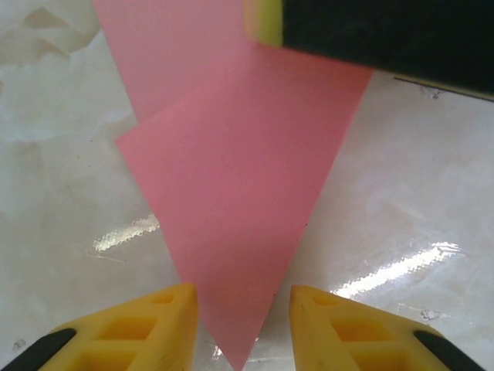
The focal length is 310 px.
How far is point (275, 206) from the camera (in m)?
0.110
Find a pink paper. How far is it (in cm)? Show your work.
Pixel: (167, 42)
Edge pixels: (115, 61), (242, 13)
Apparent span = √((242 - 115)² + (61 - 13)²) = 136 px
Physical span ≈ 4.8 cm
Distance = focal length · physical span / apparent span = 310 · 4.8 / 136 = 10.9 cm
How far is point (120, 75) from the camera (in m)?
0.109
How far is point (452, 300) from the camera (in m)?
0.110
